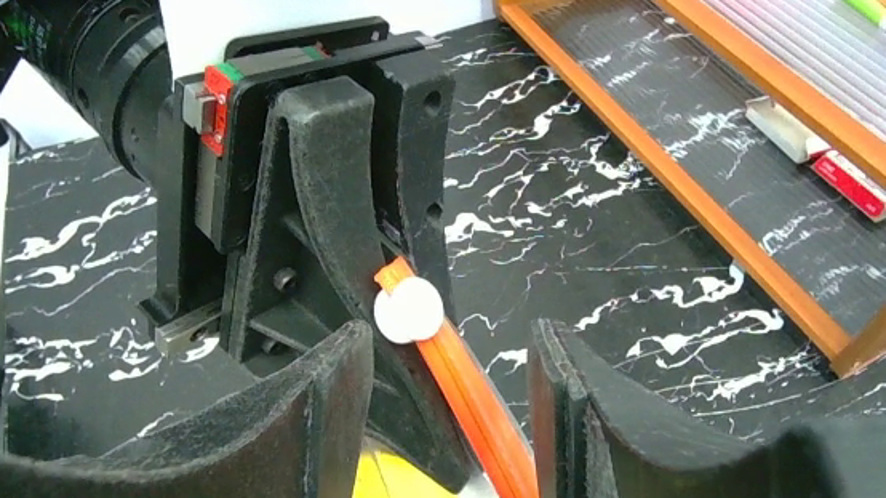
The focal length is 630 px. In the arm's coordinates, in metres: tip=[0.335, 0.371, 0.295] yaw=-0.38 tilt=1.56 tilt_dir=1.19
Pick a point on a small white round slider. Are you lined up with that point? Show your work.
Small white round slider: pixel (410, 313)
Where the gripper would land, going straight down: (454, 371)
Offset right in the picture ≈ -0.011 m
Offset up in the picture ≈ 0.011 m
Picture right, in the arm's axes = (cos(yaw), sin(yaw)) = (cos(-0.38), sin(-0.38)) = (0.929, -0.371)
Picture up, in the arm's axes = (-sin(yaw), cos(yaw)) = (0.371, 0.929)
Move = offset right × picture right + offset up × picture up = -0.011 × (0.929, -0.371) + 0.011 × (0.371, 0.929) = (-0.006, 0.014) m
Target = tip + move = (0.335, 0.371) + (-0.006, 0.014) = (0.329, 0.385) m
Distance to move = √((-0.006)² + 0.014²) = 0.015 m
Lined up (within 0.02 m)? 0.015 < 0.02, so yes
